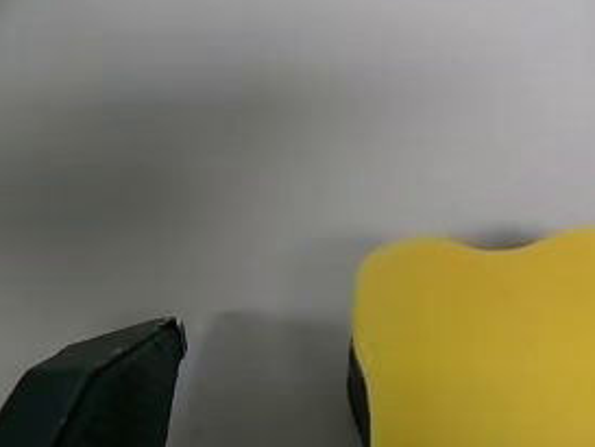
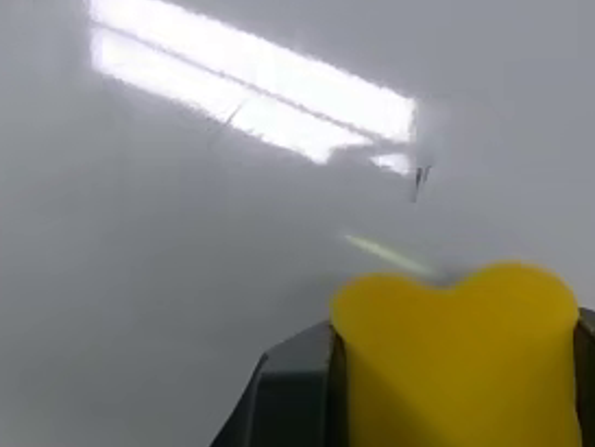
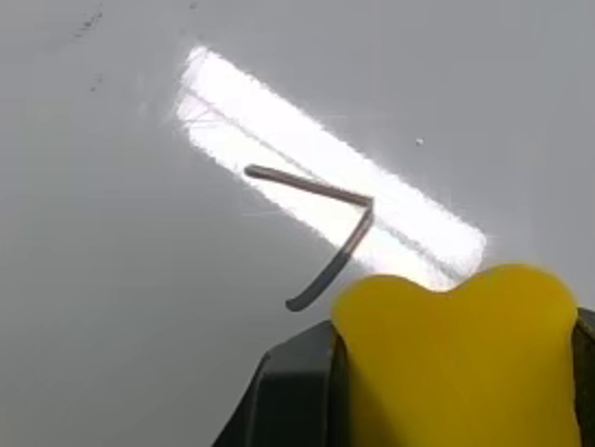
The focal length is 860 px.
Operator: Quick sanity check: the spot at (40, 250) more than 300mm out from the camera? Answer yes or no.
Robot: No.
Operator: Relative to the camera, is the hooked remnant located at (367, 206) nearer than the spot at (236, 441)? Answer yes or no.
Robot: No.
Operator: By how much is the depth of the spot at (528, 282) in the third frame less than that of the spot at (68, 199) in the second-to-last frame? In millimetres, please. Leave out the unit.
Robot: 42
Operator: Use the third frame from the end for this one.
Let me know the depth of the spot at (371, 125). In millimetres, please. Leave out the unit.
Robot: 118
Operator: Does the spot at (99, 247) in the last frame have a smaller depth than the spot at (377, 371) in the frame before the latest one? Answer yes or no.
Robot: No.
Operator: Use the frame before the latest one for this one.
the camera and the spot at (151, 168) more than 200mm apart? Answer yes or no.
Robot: No.
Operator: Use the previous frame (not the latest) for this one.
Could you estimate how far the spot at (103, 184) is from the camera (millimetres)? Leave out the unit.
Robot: 138
